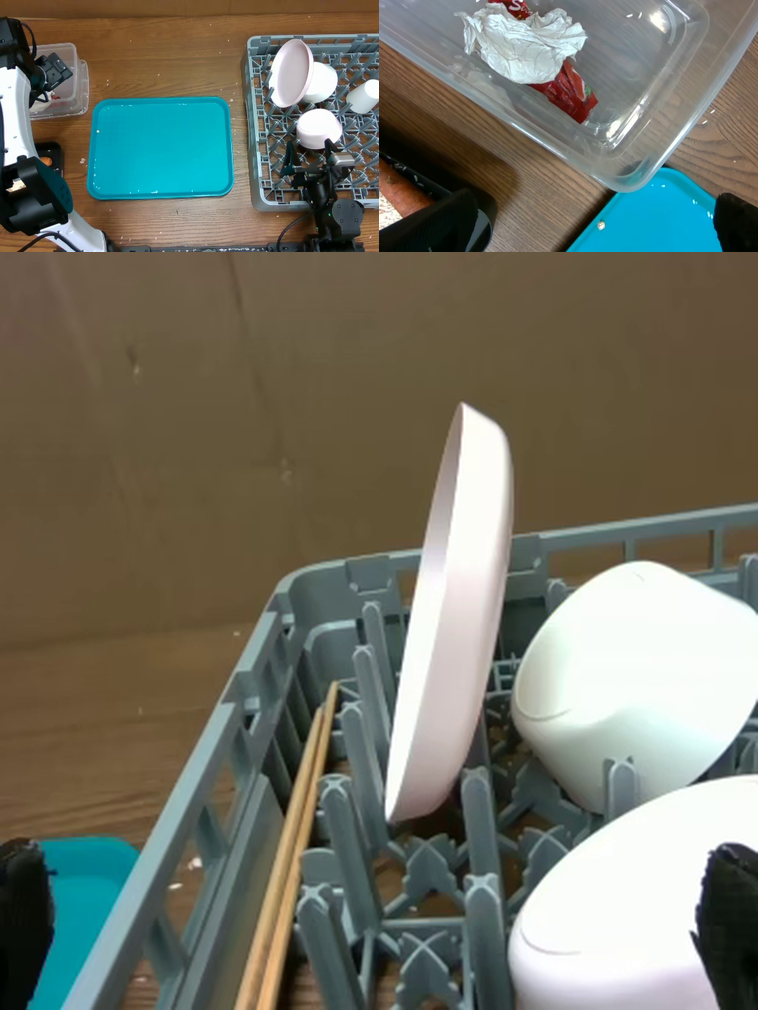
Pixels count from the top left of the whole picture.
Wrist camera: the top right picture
How far sideways must you move the gripper to be aligned with the crumpled white napkin at (527,44)? Give it in centimetres.
5.5 cm left.
Right or left: which way to slide the gripper toward the red wrapper at (571,92)?
Left.
Which would be closer to the fingertips, the small crumb at (601,224) or the carrot at (381,186)?
The small crumb.
Is the gripper going to be short of the crumpled white napkin at (527,44) even after moving 30 cm in the direction it points?
No.
How far forward along the tool axis does the red wrapper at (571,92) sit relative to the gripper's fingertips? Give it in centimetres.
14.3 cm.
